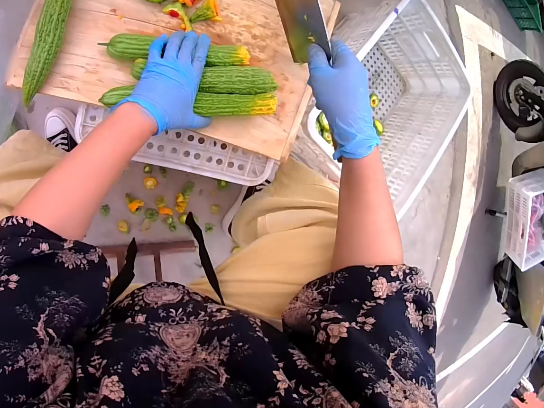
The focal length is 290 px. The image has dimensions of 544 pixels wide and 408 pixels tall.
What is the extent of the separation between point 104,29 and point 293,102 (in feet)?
1.089

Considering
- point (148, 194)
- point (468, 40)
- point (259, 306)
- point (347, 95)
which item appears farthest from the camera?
point (468, 40)

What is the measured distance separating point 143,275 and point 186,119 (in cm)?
57.4

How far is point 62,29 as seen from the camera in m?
0.288

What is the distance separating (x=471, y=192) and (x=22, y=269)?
1649 millimetres

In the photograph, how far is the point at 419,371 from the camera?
219 mm

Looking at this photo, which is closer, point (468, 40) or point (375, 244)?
point (375, 244)

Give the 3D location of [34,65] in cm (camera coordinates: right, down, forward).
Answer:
(-32.7, -21.5, 27.9)

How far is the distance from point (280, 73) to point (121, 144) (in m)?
0.287

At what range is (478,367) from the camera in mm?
1795

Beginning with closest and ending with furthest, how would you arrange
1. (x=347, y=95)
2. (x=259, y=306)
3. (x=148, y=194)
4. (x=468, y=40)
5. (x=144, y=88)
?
(x=347, y=95), (x=144, y=88), (x=259, y=306), (x=148, y=194), (x=468, y=40)

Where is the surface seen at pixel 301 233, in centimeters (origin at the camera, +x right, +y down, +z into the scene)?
(4.5, 4.5, 44.3)

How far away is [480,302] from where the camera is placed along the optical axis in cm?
160.5

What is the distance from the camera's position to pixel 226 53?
382 millimetres

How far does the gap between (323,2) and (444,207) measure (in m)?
1.106

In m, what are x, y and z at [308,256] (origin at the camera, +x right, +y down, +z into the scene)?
(0.054, 0.075, 0.418)

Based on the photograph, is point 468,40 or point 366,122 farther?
point 468,40

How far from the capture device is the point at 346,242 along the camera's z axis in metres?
0.333

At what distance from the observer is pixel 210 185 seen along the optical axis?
812mm

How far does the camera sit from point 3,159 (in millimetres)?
386

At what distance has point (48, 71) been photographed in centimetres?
30.5

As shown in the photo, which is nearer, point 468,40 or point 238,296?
point 238,296

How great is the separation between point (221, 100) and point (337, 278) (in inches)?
11.23
